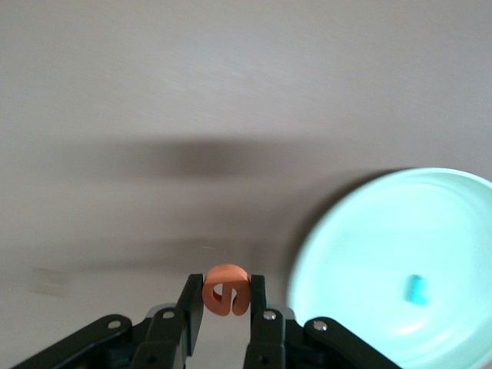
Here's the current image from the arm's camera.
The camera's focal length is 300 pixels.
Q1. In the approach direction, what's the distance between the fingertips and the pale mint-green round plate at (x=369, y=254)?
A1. Around 78 mm.

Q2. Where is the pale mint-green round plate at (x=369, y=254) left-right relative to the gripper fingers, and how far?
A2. Right 111 mm.

